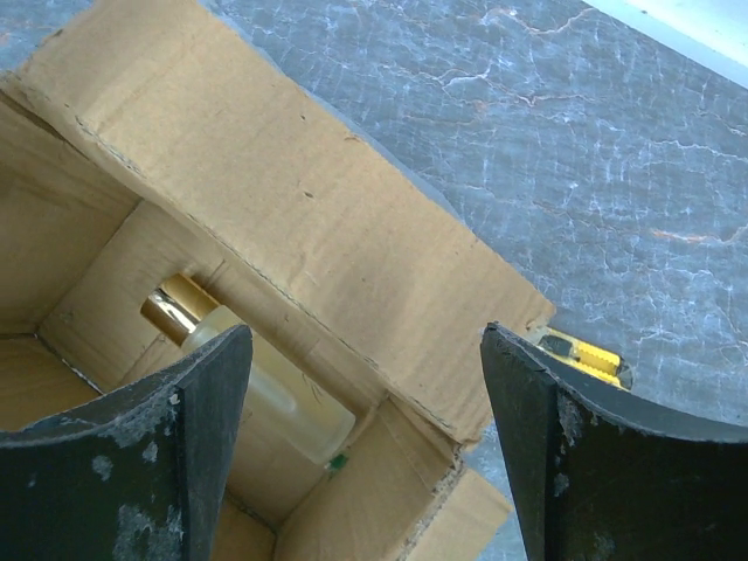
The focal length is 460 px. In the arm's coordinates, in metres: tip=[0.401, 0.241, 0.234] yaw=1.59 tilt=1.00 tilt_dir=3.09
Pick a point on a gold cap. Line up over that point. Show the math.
Gold cap: pixel (178, 304)
Going straight down, the gripper lands at: (354, 336)
Gap right in the picture: about -0.112 m
Gap up in the picture: about 0.023 m
Picture right, in the arm's axes = (cos(yaw), sin(yaw)) = (cos(1.59), sin(1.59)) = (-0.019, 1.000)
Picture up, in the arm's axes = (-sin(yaw), cos(yaw)) = (-1.000, -0.019)
Move = gap right * picture right + gap up * picture up = -0.112 * (-0.019, 1.000) + 0.023 * (-1.000, -0.019) = (-0.021, -0.112) m
Goal = tip + move = (0.401, 0.241) + (-0.021, -0.112) = (0.380, 0.129) m
Distance to move = sqrt((-0.021)^2 + (-0.112)^2) = 0.114 m
Lined up already (within 0.02 m)? 0.114 >= 0.02, so no
